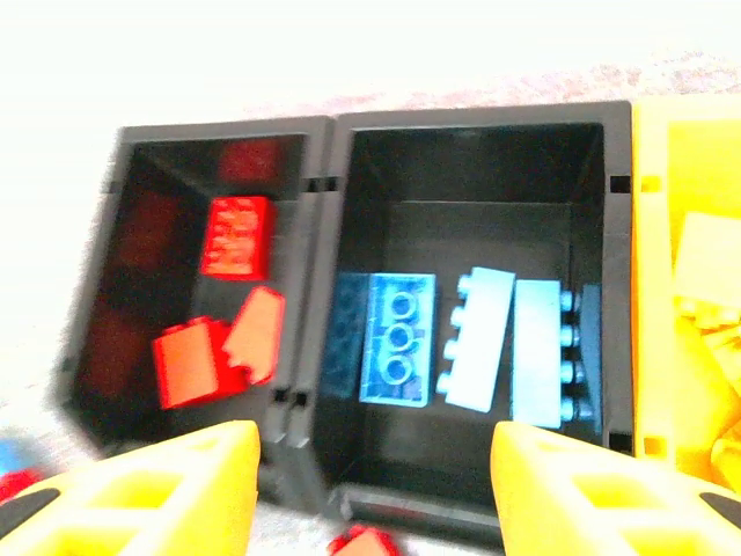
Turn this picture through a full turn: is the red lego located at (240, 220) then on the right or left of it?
left
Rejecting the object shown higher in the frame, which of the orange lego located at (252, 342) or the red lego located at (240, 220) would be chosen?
the orange lego
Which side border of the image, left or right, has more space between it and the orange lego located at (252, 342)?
right
